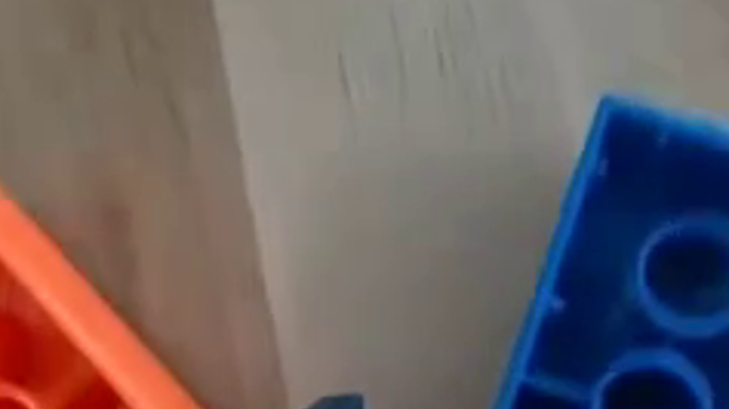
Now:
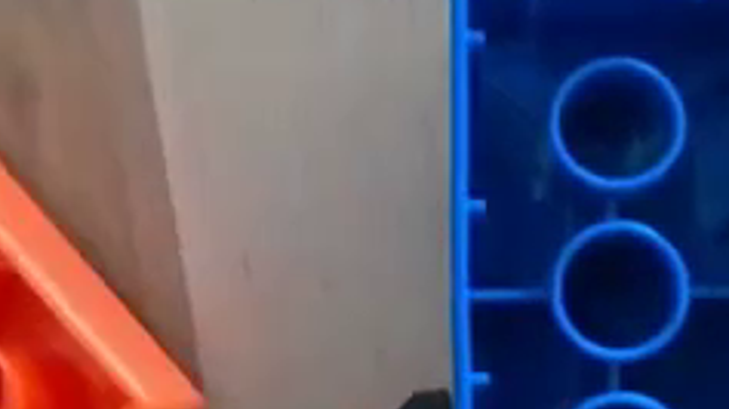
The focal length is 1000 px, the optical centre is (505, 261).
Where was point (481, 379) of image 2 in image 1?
moved
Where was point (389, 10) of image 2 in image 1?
[491, 141]
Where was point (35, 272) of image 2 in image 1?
out of view
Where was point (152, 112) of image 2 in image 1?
[254, 246]
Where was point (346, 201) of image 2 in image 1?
[453, 335]
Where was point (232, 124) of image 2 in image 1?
[335, 258]
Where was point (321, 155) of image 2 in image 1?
[427, 288]
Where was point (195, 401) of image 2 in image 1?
out of view
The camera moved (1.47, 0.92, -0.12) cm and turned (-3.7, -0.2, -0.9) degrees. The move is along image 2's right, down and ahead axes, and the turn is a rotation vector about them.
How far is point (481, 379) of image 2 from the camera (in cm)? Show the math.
In image 1: it moved, so can't triangulate
Depth: about 9.2 cm
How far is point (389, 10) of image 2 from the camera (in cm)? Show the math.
In image 1: (491, 141)
Lens distortion: small
Corrected for the turn = (491, 141) rotated by (3.7, 0.2, 0.9) degrees = (497, 75)
Parallax in x = 497 - 389 = 108 px
Pixels from centre = 497 - 505 = -8 px
Depth = (focal length * move right - pixels from centre * move ahead) / parallax = (1000 * 1.47 - (-8) * (-0.12)) / 108 = (1470 - 0.96) / 108 = 1469.04 / 108 = 13.6 cm
